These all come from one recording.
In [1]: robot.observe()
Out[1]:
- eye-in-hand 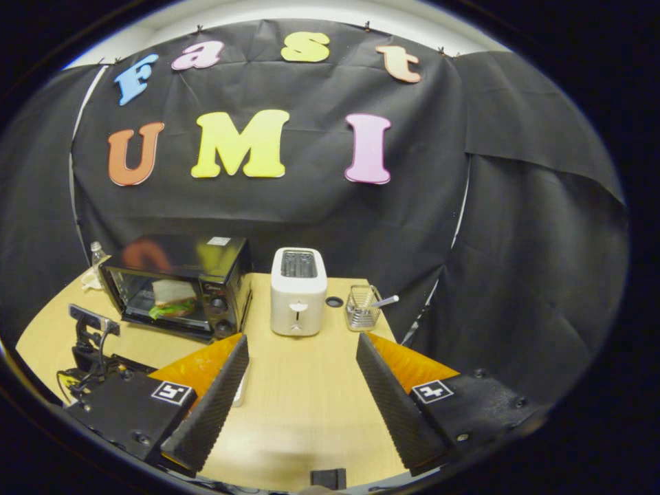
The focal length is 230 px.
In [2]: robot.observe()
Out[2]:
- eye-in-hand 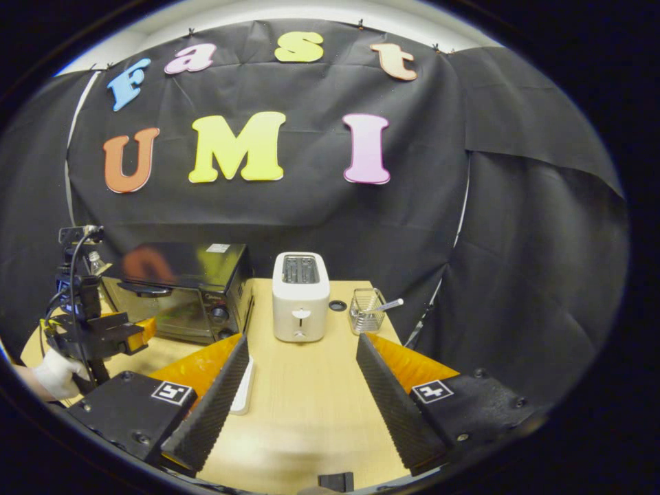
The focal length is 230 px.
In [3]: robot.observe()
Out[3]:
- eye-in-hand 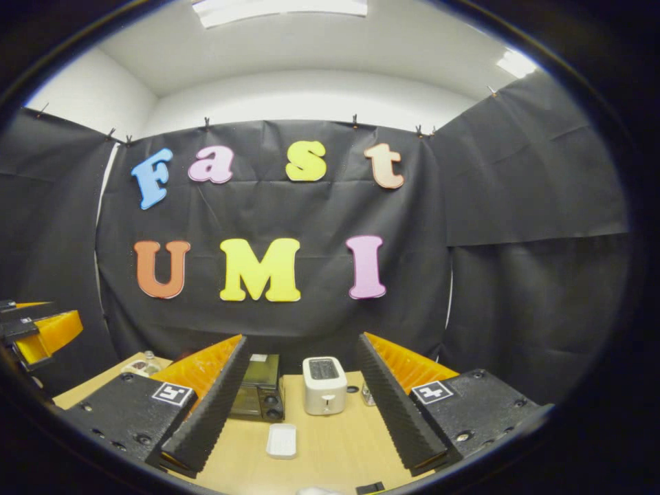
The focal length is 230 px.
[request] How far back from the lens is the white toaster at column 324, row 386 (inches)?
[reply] About 18.5 inches.
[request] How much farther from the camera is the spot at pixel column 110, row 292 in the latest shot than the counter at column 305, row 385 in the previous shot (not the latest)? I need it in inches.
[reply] 13.8 inches.
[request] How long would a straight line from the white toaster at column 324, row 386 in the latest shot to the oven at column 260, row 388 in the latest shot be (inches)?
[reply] About 6.5 inches.
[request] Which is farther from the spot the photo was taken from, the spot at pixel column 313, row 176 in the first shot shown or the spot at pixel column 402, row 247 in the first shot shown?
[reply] The spot at pixel column 402, row 247 in the first shot shown.
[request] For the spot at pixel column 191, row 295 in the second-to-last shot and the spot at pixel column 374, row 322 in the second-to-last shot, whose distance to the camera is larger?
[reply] The spot at pixel column 374, row 322 in the second-to-last shot.
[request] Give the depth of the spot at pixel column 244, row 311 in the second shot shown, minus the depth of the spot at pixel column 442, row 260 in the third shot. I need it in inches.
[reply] -20.1 inches.
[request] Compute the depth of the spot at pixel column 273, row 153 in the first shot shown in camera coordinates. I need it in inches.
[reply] About 26.7 inches.
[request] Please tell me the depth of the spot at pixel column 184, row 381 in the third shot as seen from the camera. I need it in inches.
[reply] About 2.6 inches.
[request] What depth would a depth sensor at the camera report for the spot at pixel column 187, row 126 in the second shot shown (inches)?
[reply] About 22.3 inches.
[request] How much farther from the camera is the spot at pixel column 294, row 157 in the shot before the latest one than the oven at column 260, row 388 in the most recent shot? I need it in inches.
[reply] 10.6 inches.
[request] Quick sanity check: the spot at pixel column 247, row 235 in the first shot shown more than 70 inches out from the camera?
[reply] No.
